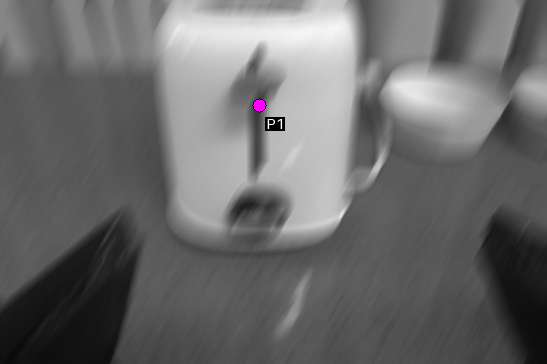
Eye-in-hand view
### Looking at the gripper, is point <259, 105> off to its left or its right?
left

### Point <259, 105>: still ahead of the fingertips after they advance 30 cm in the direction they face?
nope

